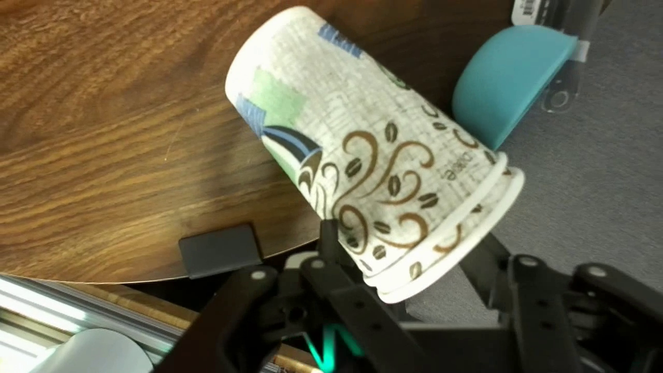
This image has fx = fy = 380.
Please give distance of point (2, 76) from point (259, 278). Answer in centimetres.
That's roughly 23.8 cm.
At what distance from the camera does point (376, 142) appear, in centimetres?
14.7 cm.
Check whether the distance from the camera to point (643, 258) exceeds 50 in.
no
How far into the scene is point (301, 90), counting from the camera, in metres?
I'd estimate 0.159 m.
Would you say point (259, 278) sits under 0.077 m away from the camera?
no
